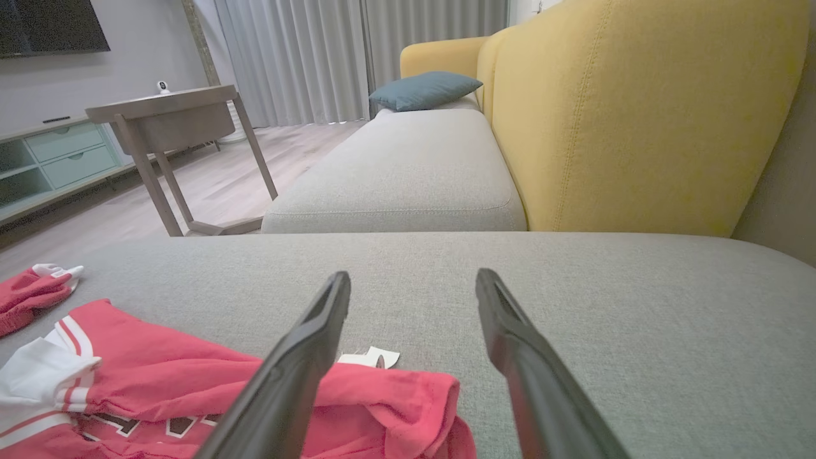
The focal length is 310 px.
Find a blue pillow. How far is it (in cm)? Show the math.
Location: (429, 90)
Endpoints: (379, 103), (473, 79)
Span in pixels = sqrt((473 - 379)^2 + (103 - 79)^2) = 97 px
Physical span: about 50.8 cm
Distance from the camera = focal length * physical span / span in pixels = 310 * 50.8 / 97 = 162.4 cm
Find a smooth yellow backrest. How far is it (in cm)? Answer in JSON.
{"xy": [644, 88], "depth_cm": 39.8}
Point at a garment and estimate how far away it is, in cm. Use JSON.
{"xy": [120, 387], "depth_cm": 22.7}
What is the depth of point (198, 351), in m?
0.255
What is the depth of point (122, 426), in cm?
21.6
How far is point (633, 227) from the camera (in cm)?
49.5
